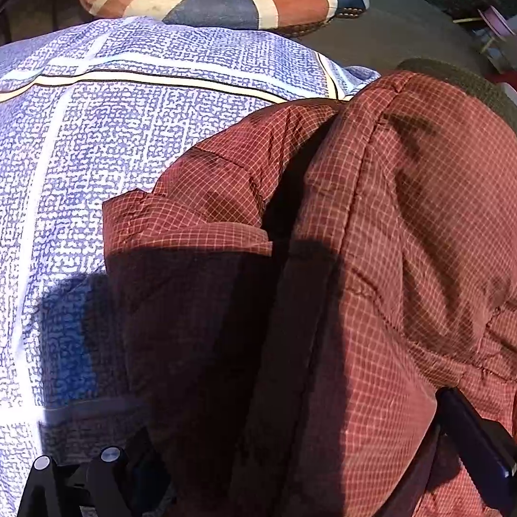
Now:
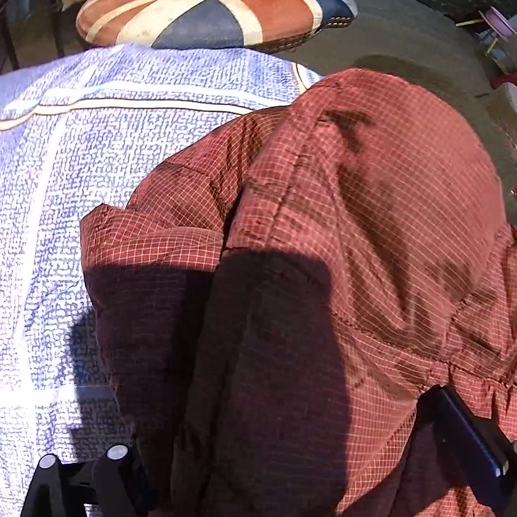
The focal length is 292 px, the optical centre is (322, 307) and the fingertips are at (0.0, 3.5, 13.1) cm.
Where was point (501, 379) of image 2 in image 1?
out of view
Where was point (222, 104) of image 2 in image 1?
[250, 87]
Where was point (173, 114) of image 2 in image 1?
[197, 94]
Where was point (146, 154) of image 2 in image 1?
[166, 136]
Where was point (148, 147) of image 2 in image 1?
[168, 128]
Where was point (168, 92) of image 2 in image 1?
[191, 69]
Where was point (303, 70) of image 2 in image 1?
[325, 60]
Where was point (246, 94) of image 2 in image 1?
[274, 80]
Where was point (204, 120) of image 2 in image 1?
[231, 103]
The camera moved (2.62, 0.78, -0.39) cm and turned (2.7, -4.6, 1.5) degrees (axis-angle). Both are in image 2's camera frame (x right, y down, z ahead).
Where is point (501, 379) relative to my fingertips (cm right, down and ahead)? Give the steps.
Match in image 1: out of view, so can't triangulate
Depth: about 11.1 cm
Right of the camera: about 8.1 cm
Down from the camera: about 3.2 cm
From the fingertips = (right, down, depth) - fingertips = (8.1, 3.2, 11.1) - (0.0, 3.5, 13.1) = (8.1, -0.3, -2.0) cm
Would closing now pinch that exact spot? no
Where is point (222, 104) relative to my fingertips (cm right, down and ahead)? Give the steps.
Match in image 1: (250, 87)
Lens distortion: too large to triangulate
Depth: about 13.3 cm
Right of the camera: about -5.8 cm
Down from the camera: about -12.0 cm
From the fingertips = (right, down, depth) - fingertips = (-5.8, -12.0, 13.3) - (0.0, 3.5, 13.1) = (-5.8, -15.5, 0.2) cm
Would closing now pinch that exact spot? no
